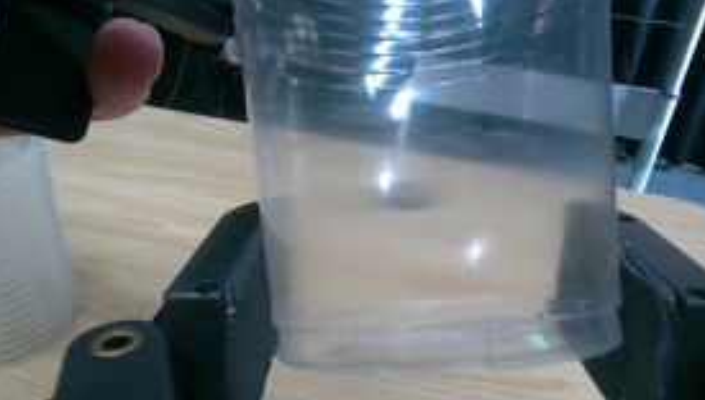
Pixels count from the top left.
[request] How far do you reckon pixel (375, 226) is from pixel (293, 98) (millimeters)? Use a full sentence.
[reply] The direct distance between pixel (375, 226) and pixel (293, 98) works out to 21 millimeters.
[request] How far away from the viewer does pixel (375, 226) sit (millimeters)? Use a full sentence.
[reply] Measured from the camera, pixel (375, 226) is 76 millimeters away.
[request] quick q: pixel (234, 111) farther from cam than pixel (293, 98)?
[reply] yes
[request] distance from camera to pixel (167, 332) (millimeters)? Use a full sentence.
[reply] In this image, the depth of pixel (167, 332) is roughly 74 millimeters.
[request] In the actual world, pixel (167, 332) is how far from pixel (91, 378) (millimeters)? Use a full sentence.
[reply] The real-world distance between pixel (167, 332) and pixel (91, 378) is approximately 12 millimeters.
